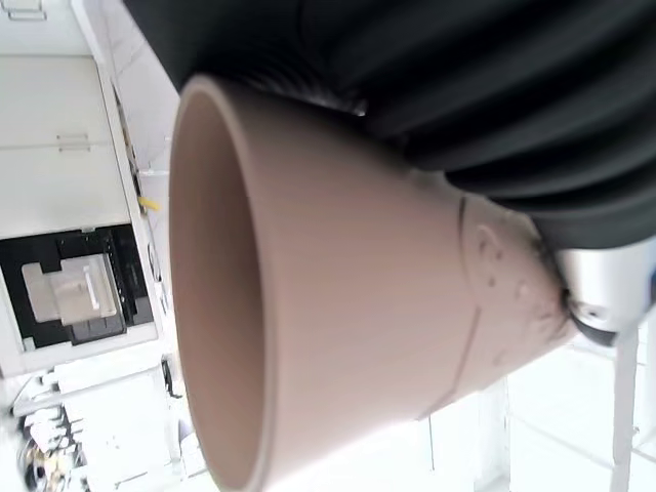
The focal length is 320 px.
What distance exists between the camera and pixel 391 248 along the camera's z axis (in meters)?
0.064

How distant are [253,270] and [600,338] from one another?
0.114 metres

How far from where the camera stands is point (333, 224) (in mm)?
58

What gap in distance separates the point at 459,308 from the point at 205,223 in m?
0.080

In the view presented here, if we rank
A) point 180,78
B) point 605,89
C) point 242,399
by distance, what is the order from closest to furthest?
point 605,89 → point 180,78 → point 242,399

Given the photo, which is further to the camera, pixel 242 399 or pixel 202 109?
pixel 242 399

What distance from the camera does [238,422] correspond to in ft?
0.325

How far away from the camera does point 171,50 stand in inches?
2.46

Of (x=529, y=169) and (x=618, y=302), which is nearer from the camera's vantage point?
(x=529, y=169)

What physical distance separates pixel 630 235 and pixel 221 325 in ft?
0.381

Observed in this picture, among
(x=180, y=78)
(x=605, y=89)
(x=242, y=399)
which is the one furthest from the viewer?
(x=242, y=399)

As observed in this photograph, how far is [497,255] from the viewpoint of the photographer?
0.269 ft

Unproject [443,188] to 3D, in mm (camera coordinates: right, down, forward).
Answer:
(25, -18, 75)

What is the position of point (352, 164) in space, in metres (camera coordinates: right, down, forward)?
(0.003, -0.020, 0.064)

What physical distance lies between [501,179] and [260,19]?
5.4 centimetres

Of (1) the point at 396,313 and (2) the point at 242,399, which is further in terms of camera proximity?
(2) the point at 242,399

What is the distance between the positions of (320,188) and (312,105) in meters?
0.023

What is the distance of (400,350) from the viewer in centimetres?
6.7

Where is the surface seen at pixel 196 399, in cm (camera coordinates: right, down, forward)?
(-4.5, 4.4, 10.5)

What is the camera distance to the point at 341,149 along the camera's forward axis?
65 millimetres

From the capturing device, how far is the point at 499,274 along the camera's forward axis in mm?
82

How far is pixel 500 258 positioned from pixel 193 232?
0.093 metres

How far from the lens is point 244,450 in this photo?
9.1cm
